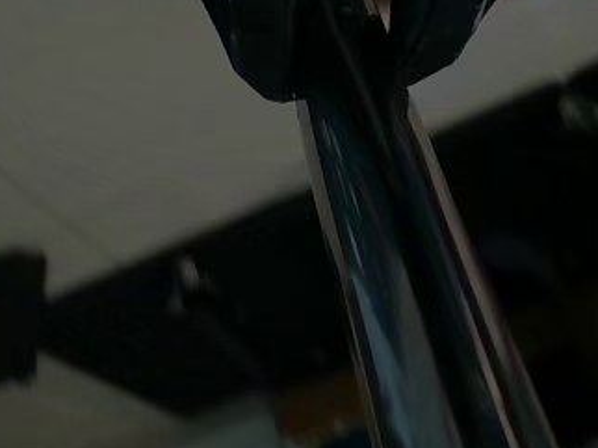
Between point (407, 257) and point (12, 49), the one more in the foreground is point (407, 257).
In this image, the depth of point (428, 376) is roughly 0.082 m.
Depth-wise, of point (379, 144) and point (51, 15), the nearer is point (379, 144).
Measured point to point, point (428, 376) and point (379, 144) are 0.028 m apart.
Looking through the camera, point (474, 413) is about 0.078 m away.
Seen from the camera, point (444, 45) lies at a depth of 0.093 m.
A straight line from point (444, 45) to point (51, 15) would be 0.834 m long.
